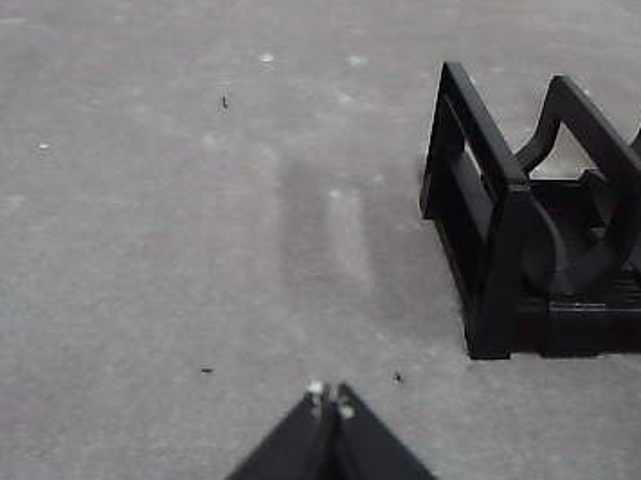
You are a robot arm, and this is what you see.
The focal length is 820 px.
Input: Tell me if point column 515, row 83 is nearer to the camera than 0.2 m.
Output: no
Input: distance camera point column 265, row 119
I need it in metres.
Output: The distance between the lens and point column 265, row 119 is 0.486 m.
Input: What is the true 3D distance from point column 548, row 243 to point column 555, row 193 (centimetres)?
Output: The real-world distance between point column 548, row 243 and point column 555, row 193 is approximately 6.9 cm.
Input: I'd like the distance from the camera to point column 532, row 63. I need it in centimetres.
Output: The estimated depth of point column 532, row 63 from the camera is 59.6 cm.
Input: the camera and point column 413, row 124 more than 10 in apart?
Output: yes
